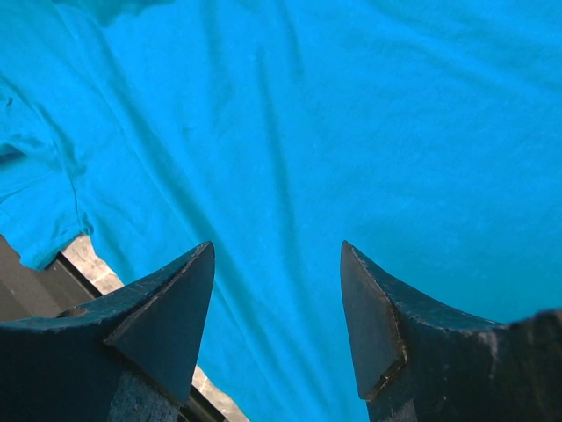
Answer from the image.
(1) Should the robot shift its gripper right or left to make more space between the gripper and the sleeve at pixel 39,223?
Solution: Right.
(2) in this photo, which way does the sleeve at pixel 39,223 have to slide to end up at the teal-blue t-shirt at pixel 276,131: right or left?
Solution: Right.
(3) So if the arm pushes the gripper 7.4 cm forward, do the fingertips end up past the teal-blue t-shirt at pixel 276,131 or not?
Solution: No.
